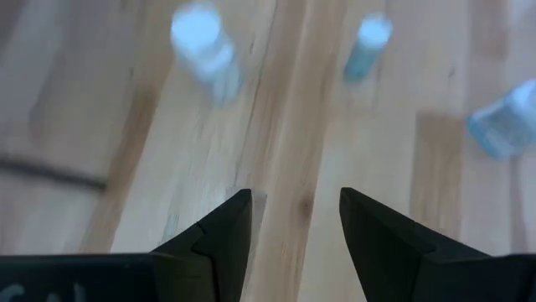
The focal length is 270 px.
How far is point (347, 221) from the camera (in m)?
0.097
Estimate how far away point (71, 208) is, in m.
0.257
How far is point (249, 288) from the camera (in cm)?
23.5
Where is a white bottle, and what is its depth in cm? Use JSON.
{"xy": [501, 125], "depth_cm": 22.9}
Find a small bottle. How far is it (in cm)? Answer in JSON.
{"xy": [203, 47], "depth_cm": 20.4}
